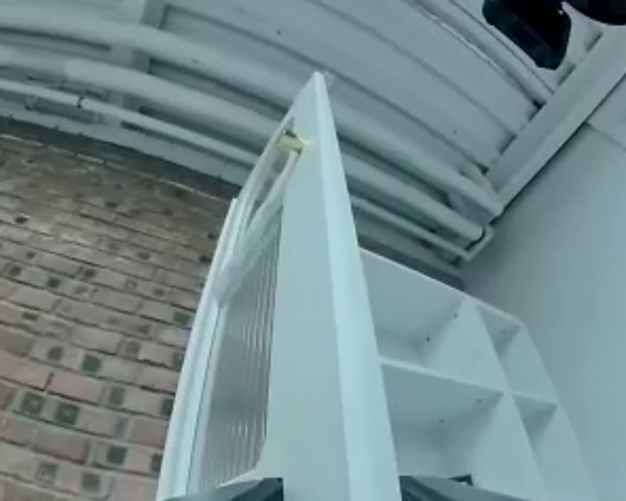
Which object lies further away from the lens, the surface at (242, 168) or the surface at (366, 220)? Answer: The surface at (366, 220)
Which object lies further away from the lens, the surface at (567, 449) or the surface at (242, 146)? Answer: The surface at (242, 146)
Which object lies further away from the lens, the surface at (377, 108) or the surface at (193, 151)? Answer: The surface at (377, 108)
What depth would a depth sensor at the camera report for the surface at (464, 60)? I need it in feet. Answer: Around 4.8 feet
